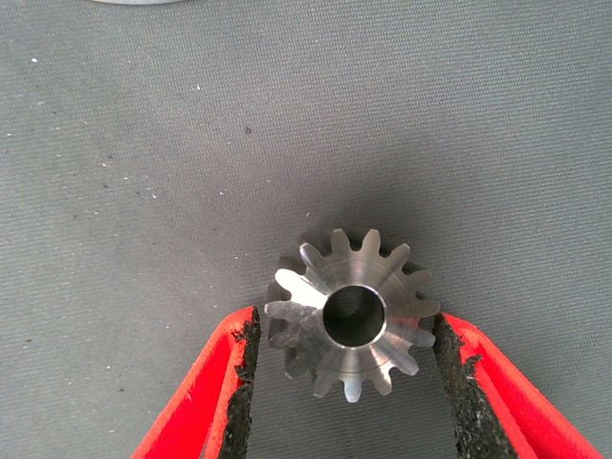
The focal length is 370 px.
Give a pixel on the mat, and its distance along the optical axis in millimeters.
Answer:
[287,115], 107 millimeters

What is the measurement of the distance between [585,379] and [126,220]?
15.1cm

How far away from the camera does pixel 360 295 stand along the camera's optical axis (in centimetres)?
9.4

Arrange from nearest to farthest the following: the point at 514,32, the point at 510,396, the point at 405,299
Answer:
1. the point at 510,396
2. the point at 405,299
3. the point at 514,32

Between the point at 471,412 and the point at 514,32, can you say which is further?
the point at 514,32

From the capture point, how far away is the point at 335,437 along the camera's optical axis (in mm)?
114

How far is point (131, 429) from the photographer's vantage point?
4.24 inches

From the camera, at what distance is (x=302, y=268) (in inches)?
3.65

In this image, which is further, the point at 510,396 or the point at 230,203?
the point at 230,203

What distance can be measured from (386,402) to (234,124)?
0.311 feet

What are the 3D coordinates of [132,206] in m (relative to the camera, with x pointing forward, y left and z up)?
(0.104, 0.051, 0.008)

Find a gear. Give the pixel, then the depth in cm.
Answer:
(352, 310), 9.6 cm

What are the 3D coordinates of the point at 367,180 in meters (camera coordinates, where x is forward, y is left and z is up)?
(0.110, -0.016, 0.016)

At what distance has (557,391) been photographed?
0.120 meters

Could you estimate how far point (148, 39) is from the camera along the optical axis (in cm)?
10.2

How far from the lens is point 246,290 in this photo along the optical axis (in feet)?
0.355

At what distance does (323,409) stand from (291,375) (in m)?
0.031

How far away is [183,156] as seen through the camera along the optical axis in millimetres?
105
